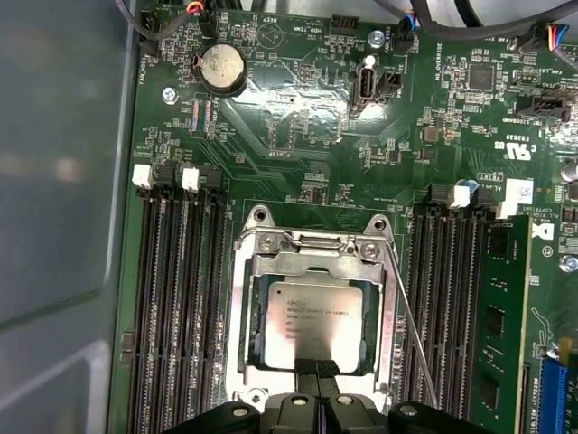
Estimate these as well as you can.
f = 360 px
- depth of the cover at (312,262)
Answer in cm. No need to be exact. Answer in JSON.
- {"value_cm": 16}
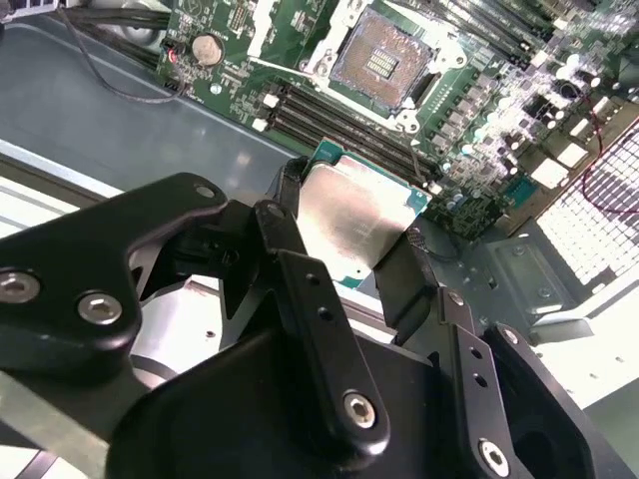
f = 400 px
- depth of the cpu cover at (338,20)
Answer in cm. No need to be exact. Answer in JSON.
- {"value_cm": 26}
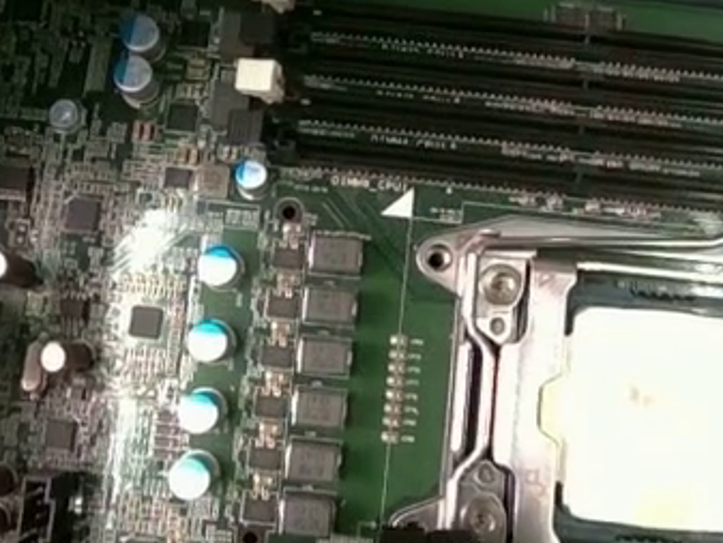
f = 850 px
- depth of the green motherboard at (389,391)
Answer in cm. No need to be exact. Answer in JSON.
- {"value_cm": 18}
